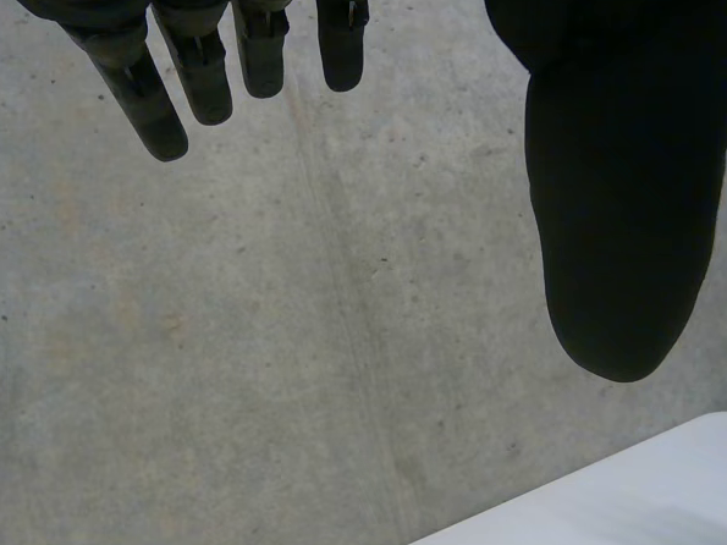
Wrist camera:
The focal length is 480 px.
### How far from the camera would you say the spot at pixel (82,126) is (centimeters)?
65.6

### Checking: how far is the spot at pixel (325,453) from my camera right now (centimeters)?
69.9

### Which is nearer to us in this shot, the spot at pixel (440,484) or the spot at pixel (709,390)?
spot at pixel (440,484)

### Estimate, in the real 3D scene, the distance from the spot at pixel (440,484) to the spot at pixel (325,453). I need it in centimeters.
19.1

### Work out how far the spot at pixel (44,450) is from the spot at pixel (45,269). I need it in centimeters.
23.2

### Which one is more distant from the lens: the spot at pixel (45,269) or the spot at pixel (263,160)?
spot at pixel (263,160)

### Measure the straight-line distance from the spot at pixel (709,390) to the spot at pixel (82,126). I need it in centimeters.
116.0

